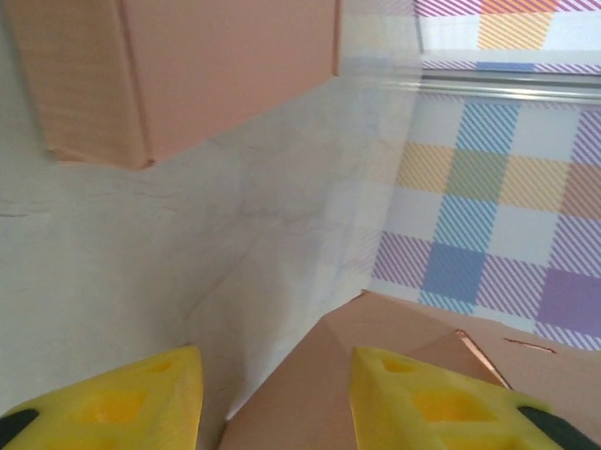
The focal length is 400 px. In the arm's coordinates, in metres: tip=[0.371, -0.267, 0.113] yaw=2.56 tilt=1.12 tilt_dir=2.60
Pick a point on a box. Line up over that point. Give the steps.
Box: at (144, 65)
Going straight down, the gripper lands at: (28, 279)
Offset right in the image ≈ 0.019 m
Offset up in the image ≈ 0.065 m
Image right, in the arm's axes = (cos(yaw), sin(yaw)) = (cos(2.56), sin(2.56)) = (-0.836, 0.549)
Image up, in the arm's axes = (-sin(yaw), cos(yaw)) = (-0.549, -0.836)
Move = offset right × image right + offset up × image up = 0.019 × (-0.836, 0.549) + 0.065 × (-0.549, -0.836) = (-0.052, -0.044) m
Target = tip + move = (0.371, -0.267) + (-0.052, -0.044) = (0.319, -0.311) m
Distance to move = √((-0.052)² + (-0.044)²) = 0.068 m
Lined up already (within 0.02 m)? 0.068 ≥ 0.02, so no
